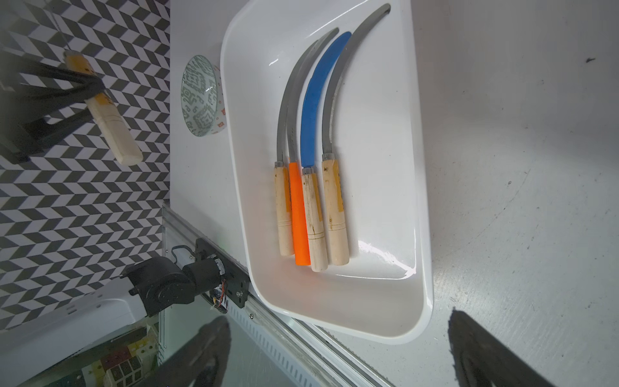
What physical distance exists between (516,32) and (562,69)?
0.142 ft

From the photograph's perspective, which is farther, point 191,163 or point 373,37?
point 191,163

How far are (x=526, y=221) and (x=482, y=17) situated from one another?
16.8 centimetres

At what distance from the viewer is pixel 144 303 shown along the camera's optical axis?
34.0cm

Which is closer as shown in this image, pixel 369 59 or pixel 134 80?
pixel 369 59

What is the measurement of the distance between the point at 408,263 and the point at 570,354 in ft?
0.449

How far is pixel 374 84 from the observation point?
241mm

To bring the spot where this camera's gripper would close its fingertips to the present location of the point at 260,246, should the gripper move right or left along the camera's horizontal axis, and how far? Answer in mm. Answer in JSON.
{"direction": "left", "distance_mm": 90}

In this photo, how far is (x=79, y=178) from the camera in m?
0.473

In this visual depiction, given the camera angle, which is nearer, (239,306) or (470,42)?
(470,42)

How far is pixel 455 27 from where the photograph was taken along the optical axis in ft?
0.650

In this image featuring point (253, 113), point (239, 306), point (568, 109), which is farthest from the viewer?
point (239, 306)

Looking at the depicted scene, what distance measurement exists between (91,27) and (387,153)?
616mm

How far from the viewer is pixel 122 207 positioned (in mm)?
549

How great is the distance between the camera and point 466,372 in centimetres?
7.8

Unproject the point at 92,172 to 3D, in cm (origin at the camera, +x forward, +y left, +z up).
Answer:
(48.5, 50.9, 5.9)

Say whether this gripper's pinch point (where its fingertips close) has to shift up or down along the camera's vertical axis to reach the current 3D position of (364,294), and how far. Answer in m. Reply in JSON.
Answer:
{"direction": "down", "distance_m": 0.053}

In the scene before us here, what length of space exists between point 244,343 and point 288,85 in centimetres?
45.1

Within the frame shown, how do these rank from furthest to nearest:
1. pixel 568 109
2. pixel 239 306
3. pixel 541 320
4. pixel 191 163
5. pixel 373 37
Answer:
1. pixel 191 163
2. pixel 239 306
3. pixel 373 37
4. pixel 541 320
5. pixel 568 109

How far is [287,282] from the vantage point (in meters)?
0.302

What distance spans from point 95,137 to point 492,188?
0.709 m

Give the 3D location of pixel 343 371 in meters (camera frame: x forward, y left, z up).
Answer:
(0.310, -0.035, -0.228)

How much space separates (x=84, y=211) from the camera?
1.636ft

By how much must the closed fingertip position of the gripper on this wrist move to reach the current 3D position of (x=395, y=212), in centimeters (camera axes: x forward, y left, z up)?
(14.8, -8.0, 3.9)

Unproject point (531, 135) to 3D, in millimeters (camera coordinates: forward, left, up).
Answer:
(178, -174, 50)

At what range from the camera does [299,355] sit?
0.353 meters

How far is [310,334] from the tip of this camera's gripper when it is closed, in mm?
283
